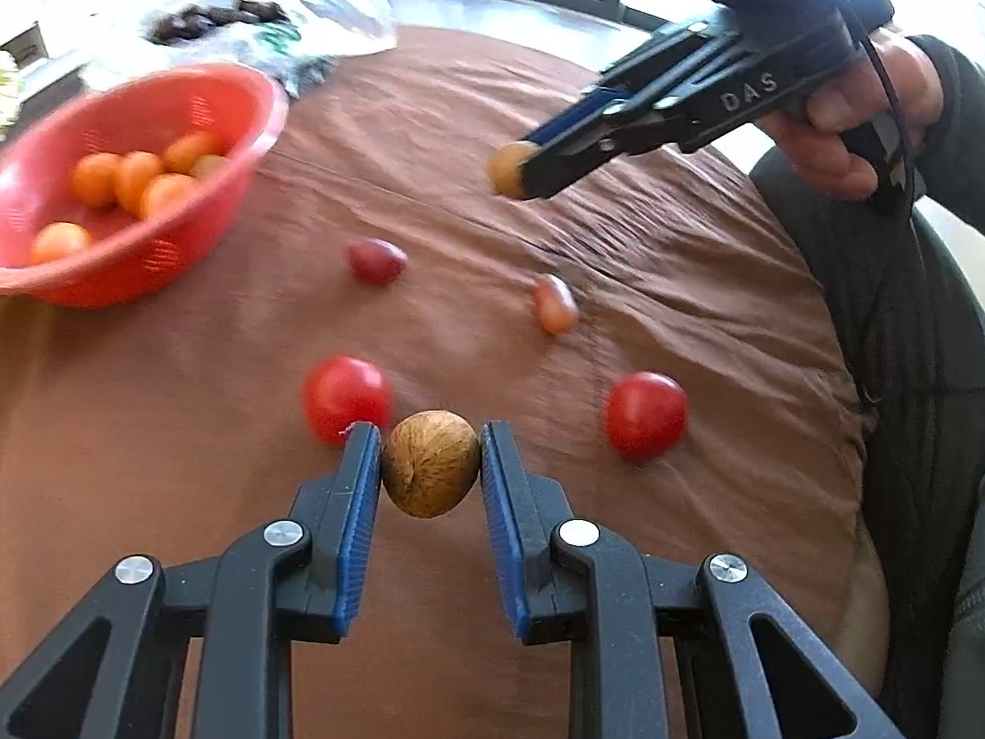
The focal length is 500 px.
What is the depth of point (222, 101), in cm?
26.2
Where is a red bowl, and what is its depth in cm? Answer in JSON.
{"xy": [26, 194], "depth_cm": 22.0}
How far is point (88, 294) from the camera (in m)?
0.182
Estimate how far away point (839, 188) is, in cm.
13.9
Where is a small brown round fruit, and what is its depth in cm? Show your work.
Location: (433, 448)
Opposite edges: (430, 410), (430, 517)
Apparent span = 517 - 410 = 107 px
Actual span ≈ 2.7 cm
Distance = focal length * actual span / apparent span = 500 * 2.7 / 107 = 12.6 cm
